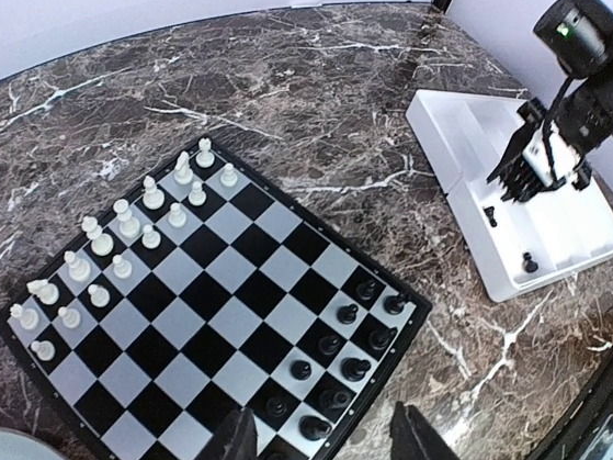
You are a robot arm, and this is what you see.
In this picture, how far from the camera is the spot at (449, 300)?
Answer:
13.8 in
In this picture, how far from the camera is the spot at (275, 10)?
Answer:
21.9 in
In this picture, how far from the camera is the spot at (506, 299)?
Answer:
13.6 in
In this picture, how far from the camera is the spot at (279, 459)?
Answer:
9.4 in
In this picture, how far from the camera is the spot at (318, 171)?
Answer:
15.7 in
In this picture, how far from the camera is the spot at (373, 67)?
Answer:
20.3 in
